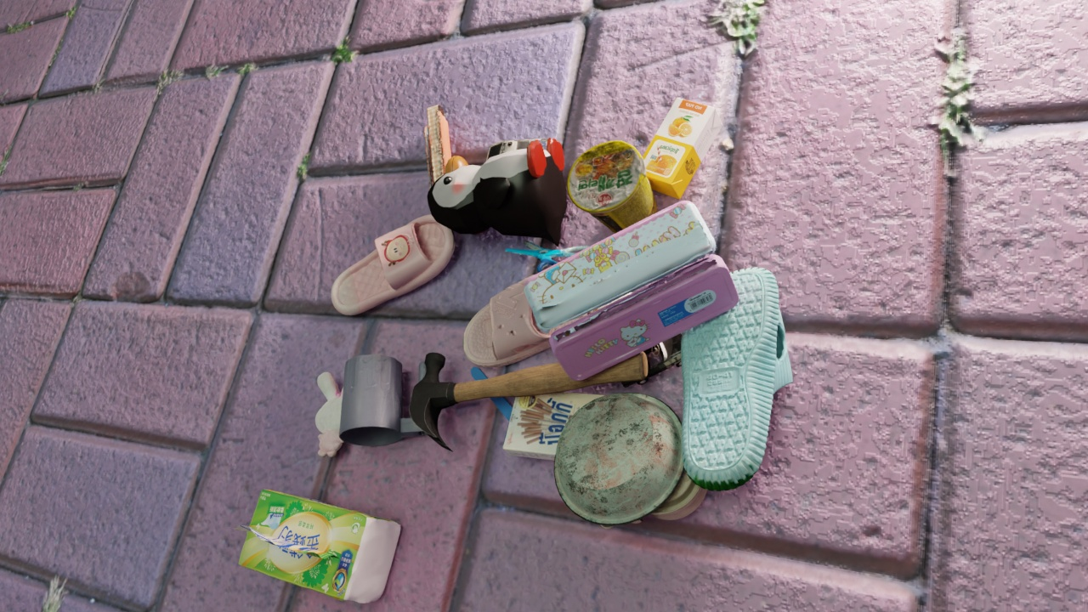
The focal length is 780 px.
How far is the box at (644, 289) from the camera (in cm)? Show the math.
Edge pixels: (536, 328), (714, 241)
True span parallel to the image plane ≈ 21.8 cm
Span in the image = √((714 - 536)² + (328 - 241)²) = 198 px
Distance from the camera = focal length × true span / span in the image = 780 × 21.8 / 198 = 85.9 cm
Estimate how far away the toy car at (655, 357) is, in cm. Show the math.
Edge pixels: (621, 383), (680, 353)
True span parallel to the image plane ≈ 7.9 cm
Span in the image = √((680 - 621)² + (383 - 353)²) = 66 px
Distance from the camera = focal length × true span / span in the image = 780 × 7.9 / 66 = 93.4 cm
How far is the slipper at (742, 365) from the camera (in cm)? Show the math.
Edge pixels: (733, 272), (737, 488)
True span parallel to the image plane ≈ 23.7 cm
Span in the image = √((737 - 733)² + (488 - 272)²) = 216 px
Distance from the camera = focal length × true span / span in the image = 780 × 23.7 / 216 = 85.6 cm
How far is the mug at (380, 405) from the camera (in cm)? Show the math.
Edge pixels: (380, 354), (380, 446)
True span parallel to the image plane ≈ 12.4 cm
Span in the image = 446 - 354 = 92 px
Distance from the camera = focal length × true span / span in the image = 780 × 12.4 / 92 = 105.1 cm
